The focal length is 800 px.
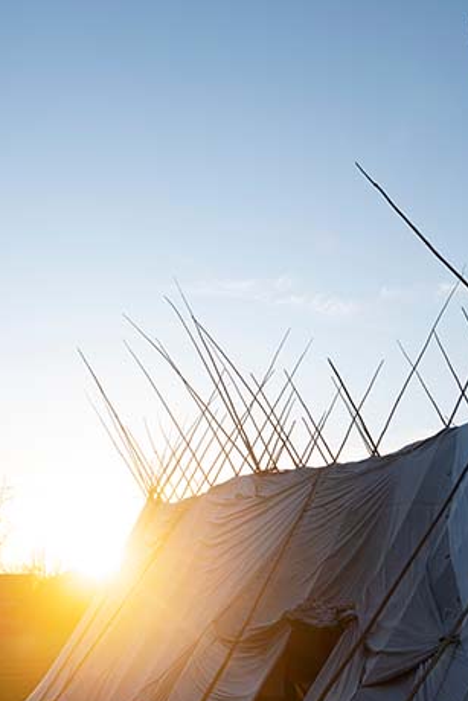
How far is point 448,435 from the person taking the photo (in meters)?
8.70

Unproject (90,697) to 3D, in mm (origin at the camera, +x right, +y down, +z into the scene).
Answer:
(-2144, 5201, 11781)

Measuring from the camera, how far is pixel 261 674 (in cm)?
865

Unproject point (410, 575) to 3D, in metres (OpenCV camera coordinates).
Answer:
(1.66, 2.11, 7.42)

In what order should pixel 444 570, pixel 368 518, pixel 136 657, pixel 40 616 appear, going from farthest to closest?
pixel 40 616 > pixel 136 657 > pixel 368 518 > pixel 444 570

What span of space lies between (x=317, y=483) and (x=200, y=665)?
2.74 m

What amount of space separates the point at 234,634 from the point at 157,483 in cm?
708

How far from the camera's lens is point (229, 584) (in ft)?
34.1

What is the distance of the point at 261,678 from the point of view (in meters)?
8.60

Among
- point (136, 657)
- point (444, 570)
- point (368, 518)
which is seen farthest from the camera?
point (136, 657)

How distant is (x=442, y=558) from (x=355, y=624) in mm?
1222

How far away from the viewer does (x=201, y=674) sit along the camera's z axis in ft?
31.5

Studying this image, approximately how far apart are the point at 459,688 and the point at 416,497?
2872mm

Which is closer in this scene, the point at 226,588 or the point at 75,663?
the point at 226,588

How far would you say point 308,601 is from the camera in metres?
8.66

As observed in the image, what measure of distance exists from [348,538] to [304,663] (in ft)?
5.06

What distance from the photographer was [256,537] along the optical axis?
426 inches

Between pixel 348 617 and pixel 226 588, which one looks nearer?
pixel 348 617

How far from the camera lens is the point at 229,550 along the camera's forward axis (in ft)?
36.7

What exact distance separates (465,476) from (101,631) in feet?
26.4

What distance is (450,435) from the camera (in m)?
8.69

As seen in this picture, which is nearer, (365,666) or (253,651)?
(365,666)

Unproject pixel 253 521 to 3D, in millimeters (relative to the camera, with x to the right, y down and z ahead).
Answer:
(282, 2446, 11254)
